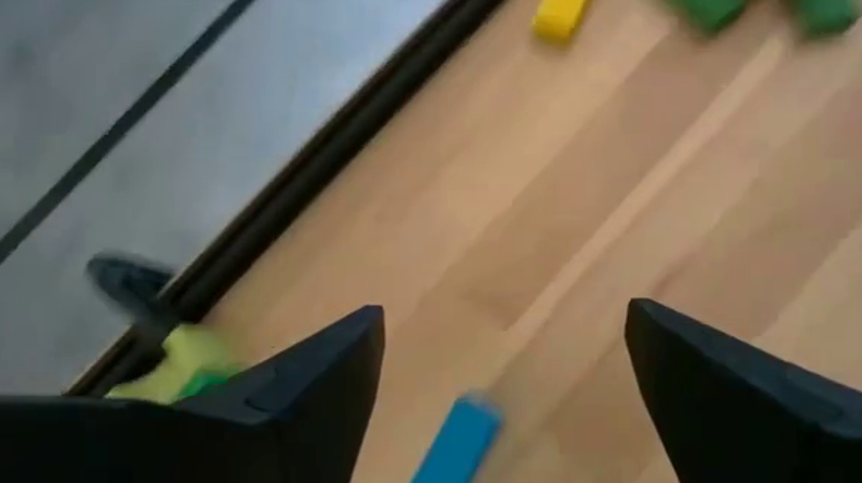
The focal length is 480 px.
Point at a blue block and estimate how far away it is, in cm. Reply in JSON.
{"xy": [472, 422], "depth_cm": 24.4}
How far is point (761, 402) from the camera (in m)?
0.064
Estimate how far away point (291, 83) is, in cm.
132.4
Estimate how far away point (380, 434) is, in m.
0.268
